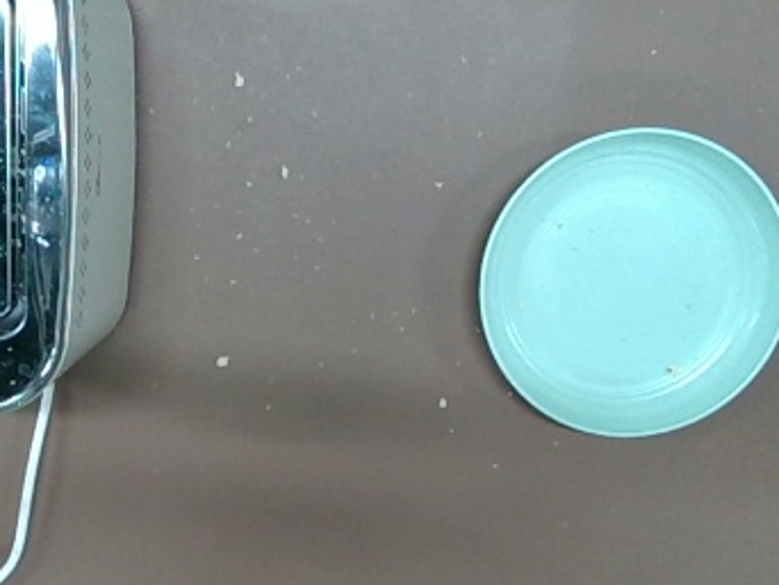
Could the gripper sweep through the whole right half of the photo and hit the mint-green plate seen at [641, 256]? Yes.
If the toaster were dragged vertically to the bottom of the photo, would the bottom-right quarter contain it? No.
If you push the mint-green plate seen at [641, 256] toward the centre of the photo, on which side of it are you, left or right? Right.
